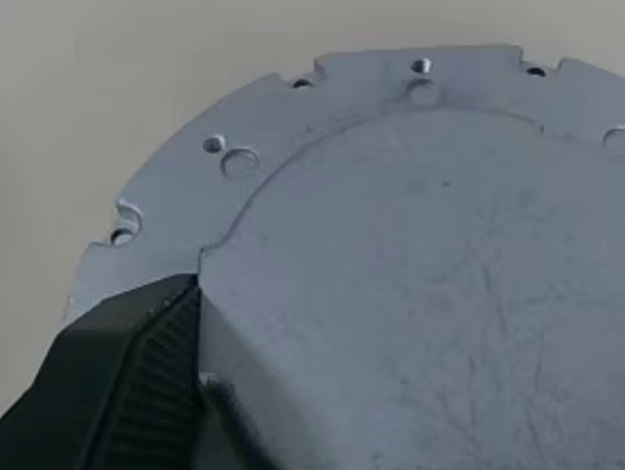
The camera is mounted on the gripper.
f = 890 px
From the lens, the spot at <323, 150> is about 10 centimetres away.
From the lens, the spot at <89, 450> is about 6 centimetres away.
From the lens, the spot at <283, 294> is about 9 centimetres away.
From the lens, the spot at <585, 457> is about 8 centimetres away.
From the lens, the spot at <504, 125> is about 10 centimetres away.
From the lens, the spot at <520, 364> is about 9 centimetres away.
